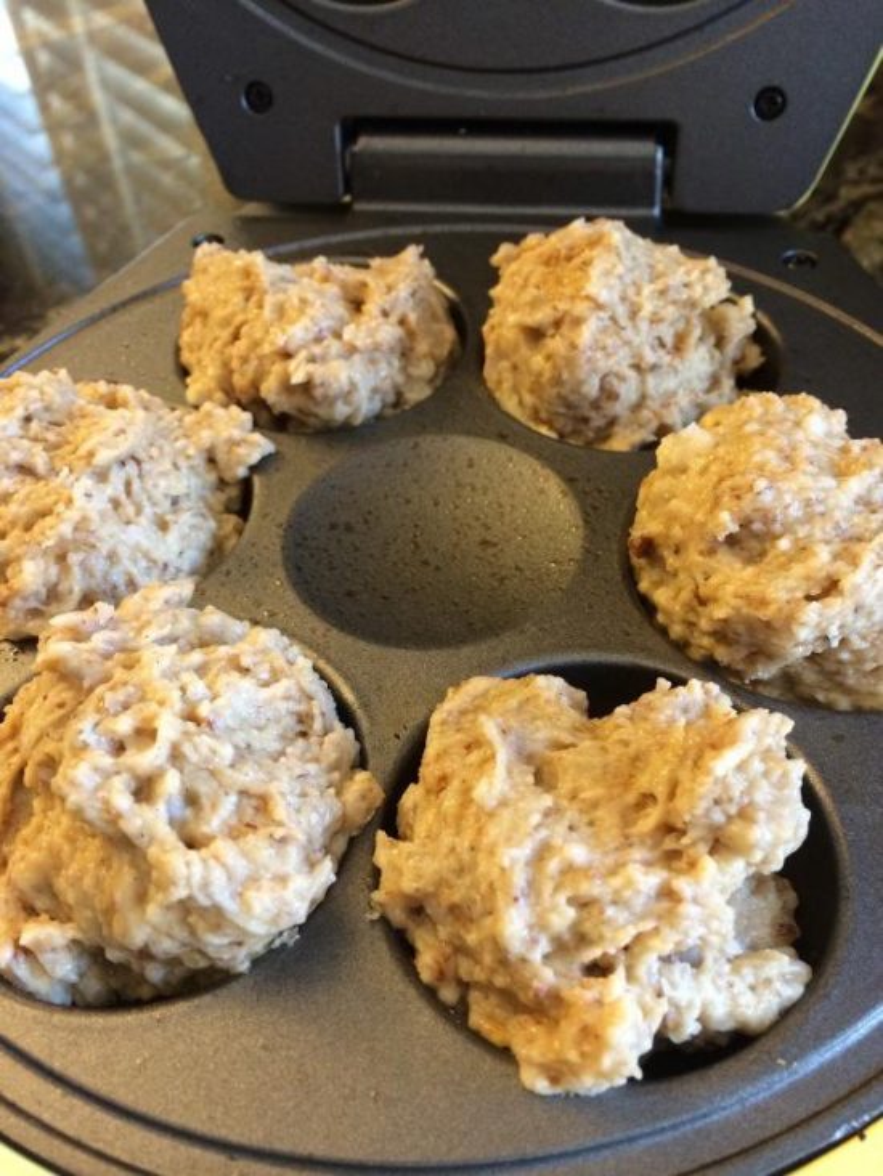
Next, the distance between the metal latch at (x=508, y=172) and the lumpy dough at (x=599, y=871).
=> Straight line: 16.8 centimeters.
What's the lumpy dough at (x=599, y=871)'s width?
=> Looks like 6.1 centimeters.
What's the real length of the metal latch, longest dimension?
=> Around 6.4 centimeters, longest side.
